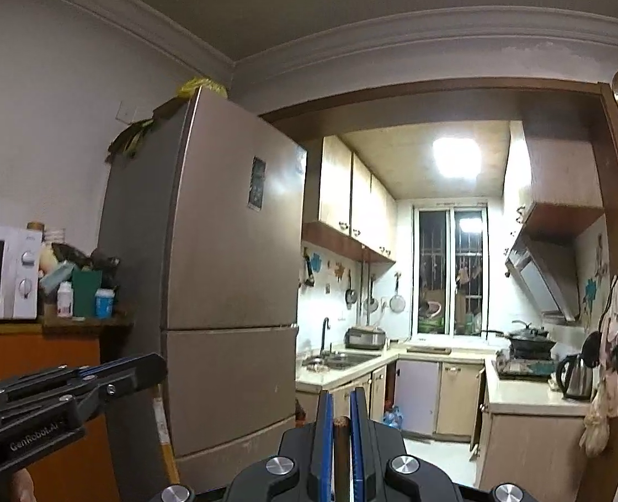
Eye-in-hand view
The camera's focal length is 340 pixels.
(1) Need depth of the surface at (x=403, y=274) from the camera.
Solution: 3.35 m
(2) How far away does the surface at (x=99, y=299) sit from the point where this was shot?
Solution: 0.82 m
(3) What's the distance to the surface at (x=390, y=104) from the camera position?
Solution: 1.40 m
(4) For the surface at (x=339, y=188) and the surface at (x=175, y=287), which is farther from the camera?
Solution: the surface at (x=339, y=188)
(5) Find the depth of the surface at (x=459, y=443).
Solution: 2.37 m
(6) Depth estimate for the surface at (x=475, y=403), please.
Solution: 2.34 m
